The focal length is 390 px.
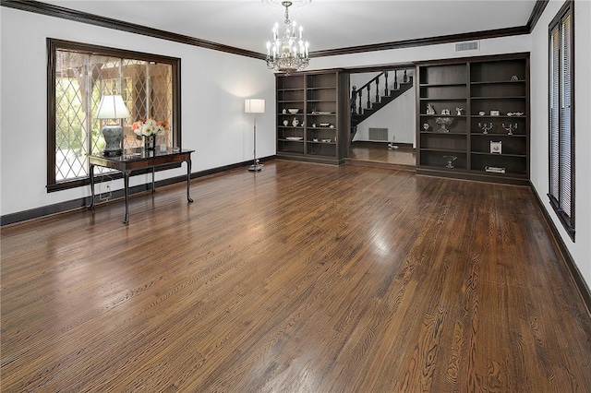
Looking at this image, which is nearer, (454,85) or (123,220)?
(123,220)

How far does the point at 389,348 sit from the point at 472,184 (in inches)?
204

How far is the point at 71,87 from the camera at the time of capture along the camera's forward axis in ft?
16.1

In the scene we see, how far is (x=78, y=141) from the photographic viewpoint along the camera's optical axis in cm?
505

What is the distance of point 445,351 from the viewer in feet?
6.35

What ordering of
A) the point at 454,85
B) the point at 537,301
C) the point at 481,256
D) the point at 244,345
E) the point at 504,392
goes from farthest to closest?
the point at 454,85 → the point at 481,256 → the point at 537,301 → the point at 244,345 → the point at 504,392

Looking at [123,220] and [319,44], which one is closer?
[123,220]

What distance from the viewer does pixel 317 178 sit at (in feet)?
23.0

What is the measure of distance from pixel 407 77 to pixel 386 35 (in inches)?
207

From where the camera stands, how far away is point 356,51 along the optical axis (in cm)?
780

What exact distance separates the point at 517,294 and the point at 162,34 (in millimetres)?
5784

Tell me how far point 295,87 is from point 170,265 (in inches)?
269

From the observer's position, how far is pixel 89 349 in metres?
1.98

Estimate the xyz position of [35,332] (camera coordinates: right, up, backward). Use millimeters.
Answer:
(-1427, -747, -2141)

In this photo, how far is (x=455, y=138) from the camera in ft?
23.4

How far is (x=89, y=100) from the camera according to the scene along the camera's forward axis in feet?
16.7

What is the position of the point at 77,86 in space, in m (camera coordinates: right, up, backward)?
(-2.78, 1.40, -4.96)

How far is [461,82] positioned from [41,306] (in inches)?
271

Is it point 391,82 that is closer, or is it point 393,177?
point 393,177

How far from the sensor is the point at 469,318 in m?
2.25

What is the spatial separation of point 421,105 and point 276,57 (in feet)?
12.4

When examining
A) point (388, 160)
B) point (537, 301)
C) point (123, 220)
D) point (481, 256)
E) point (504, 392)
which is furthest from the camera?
point (388, 160)

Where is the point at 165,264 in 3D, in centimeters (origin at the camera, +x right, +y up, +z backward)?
(-104, -54, -313)
